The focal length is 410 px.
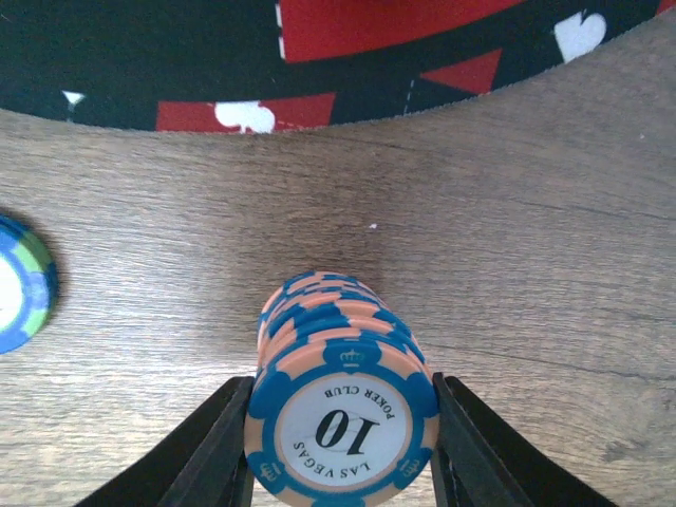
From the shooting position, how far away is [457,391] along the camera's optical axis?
0.271ft

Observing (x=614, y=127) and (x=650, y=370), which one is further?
(x=650, y=370)

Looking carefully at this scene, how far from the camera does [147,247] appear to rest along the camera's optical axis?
0.118 m

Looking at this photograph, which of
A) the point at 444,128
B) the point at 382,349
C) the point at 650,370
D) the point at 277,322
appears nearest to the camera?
the point at 382,349

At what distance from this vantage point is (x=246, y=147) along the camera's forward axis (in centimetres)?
11.5

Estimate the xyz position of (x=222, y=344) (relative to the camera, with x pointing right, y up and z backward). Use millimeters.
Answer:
(-35, -28, -128)

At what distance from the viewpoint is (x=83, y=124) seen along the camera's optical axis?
0.105 meters

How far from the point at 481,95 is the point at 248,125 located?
0.067 meters

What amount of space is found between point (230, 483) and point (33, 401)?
0.086 metres

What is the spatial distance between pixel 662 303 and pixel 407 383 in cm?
12.0

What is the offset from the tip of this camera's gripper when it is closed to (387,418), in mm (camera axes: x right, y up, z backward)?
(9, 1, 12)

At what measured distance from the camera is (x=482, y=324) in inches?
5.42

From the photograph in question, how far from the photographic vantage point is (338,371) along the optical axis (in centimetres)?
7.9

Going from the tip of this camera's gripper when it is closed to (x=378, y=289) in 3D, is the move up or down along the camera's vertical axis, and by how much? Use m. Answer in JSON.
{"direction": "up", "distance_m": 0.023}

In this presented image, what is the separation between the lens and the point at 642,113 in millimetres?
126

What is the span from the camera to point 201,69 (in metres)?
0.106

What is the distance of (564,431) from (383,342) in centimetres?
11.7

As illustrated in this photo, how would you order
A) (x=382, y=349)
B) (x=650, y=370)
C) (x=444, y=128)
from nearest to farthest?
(x=382, y=349)
(x=444, y=128)
(x=650, y=370)

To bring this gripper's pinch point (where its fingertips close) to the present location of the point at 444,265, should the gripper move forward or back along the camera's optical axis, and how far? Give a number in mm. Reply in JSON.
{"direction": "forward", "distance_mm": 35}

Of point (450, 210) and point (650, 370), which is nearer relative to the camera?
point (450, 210)

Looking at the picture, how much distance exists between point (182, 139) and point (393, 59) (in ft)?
0.201

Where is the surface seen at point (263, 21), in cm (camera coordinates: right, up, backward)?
(-1.9, 5.9, -10.5)

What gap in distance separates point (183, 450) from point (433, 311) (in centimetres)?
9.2

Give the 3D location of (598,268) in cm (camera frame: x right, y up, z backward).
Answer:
(8.8, -0.5, -13.8)

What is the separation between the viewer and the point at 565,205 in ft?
0.428

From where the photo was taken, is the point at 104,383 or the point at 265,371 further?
the point at 104,383

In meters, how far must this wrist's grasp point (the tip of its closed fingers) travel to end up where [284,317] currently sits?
0.024
